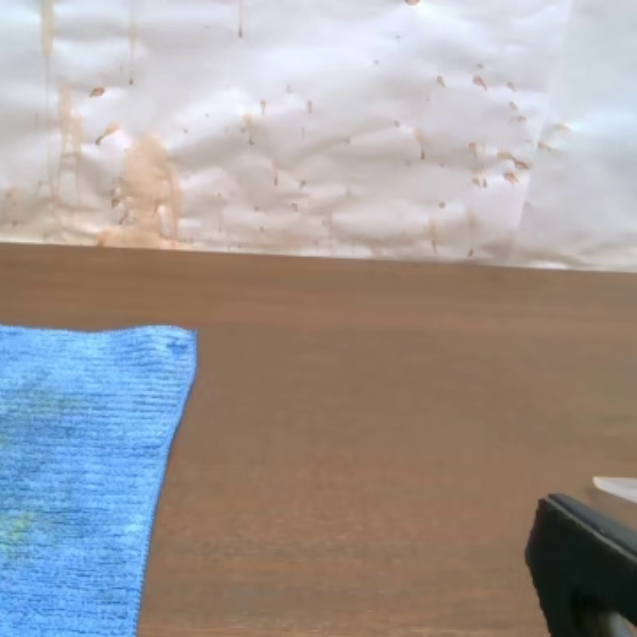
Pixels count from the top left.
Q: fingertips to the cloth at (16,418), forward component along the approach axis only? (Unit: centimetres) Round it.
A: 23
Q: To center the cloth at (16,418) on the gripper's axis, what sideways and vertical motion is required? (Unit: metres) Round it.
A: 0.16 to the left / 0.15 down
